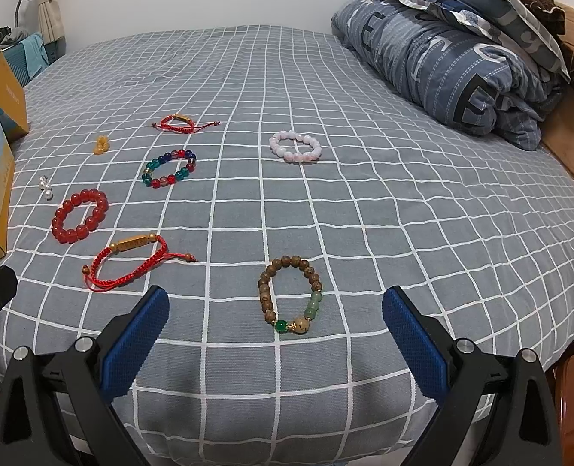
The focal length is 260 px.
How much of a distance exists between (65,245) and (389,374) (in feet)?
1.01

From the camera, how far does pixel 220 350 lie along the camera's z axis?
161mm

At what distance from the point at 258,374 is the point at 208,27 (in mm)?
1323

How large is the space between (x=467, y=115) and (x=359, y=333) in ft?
1.74

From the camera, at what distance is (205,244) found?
224mm

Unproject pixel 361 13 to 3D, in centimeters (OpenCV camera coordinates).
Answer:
(28.2, -79.1, 68.8)

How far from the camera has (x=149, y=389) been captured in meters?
0.14

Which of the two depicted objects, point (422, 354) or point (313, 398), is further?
point (313, 398)

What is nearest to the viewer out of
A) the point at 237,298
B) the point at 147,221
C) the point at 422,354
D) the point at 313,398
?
the point at 422,354

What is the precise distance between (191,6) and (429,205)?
1269mm

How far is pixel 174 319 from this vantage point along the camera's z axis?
0.17 meters

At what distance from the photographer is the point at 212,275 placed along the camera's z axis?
20.3cm

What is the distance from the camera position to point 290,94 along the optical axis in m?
0.52

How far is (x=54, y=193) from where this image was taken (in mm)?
238

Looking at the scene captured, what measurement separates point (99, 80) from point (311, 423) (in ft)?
3.16

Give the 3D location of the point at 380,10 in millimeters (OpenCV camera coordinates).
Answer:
(324, -735, 604)

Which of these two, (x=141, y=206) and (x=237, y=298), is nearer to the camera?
(x=237, y=298)

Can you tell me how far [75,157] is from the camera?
28.7cm

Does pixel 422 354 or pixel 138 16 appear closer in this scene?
pixel 422 354

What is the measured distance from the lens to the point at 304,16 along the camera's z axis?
912 millimetres

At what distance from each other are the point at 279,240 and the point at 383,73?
75.3 cm

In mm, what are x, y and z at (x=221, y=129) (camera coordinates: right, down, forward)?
(-97, -153, 362)

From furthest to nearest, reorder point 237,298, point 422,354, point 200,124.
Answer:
point 200,124 > point 237,298 > point 422,354
